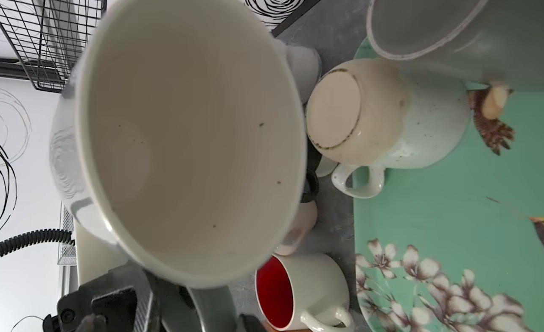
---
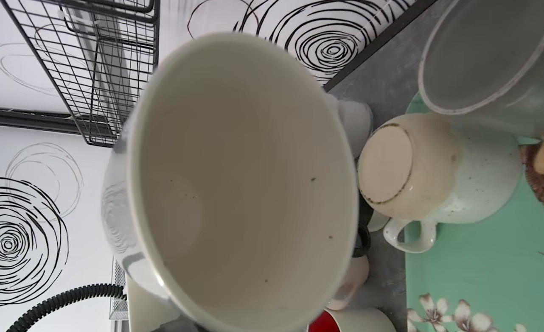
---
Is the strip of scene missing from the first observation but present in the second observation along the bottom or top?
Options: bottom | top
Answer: top
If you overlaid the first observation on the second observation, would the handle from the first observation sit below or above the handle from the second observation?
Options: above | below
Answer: above
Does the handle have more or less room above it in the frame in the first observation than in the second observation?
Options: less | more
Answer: less
